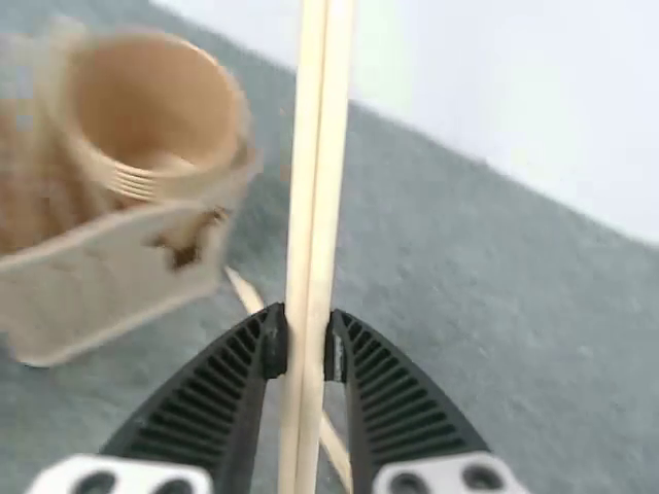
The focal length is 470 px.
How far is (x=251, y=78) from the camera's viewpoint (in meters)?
0.478

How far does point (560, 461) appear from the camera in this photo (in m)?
0.378

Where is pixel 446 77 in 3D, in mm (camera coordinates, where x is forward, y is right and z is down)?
(439, 116, -159)

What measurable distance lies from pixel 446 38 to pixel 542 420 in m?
0.336

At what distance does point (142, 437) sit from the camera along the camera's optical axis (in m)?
0.082

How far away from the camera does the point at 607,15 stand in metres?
0.357

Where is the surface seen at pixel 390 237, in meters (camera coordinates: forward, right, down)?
(0.435, 0.063, -0.010)

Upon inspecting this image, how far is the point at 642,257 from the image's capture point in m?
0.517

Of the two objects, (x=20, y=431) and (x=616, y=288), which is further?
(x=616, y=288)

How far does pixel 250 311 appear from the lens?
36.7 cm

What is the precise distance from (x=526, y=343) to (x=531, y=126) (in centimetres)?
20.5

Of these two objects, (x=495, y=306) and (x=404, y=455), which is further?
(x=495, y=306)

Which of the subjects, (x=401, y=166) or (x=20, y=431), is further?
(x=401, y=166)

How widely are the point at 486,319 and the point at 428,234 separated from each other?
94mm

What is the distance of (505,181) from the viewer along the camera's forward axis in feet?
1.675

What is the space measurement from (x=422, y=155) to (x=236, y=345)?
0.420 meters

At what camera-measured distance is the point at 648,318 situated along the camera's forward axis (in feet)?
1.568

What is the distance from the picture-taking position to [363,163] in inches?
18.47

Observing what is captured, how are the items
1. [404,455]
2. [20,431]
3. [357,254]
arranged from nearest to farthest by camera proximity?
[404,455], [20,431], [357,254]

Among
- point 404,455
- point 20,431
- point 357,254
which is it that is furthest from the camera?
point 357,254

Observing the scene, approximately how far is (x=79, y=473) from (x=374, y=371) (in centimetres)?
5.9

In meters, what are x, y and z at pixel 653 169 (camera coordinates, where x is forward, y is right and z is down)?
(0.441, 0.311, -0.074)

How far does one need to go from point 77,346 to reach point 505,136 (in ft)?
1.372
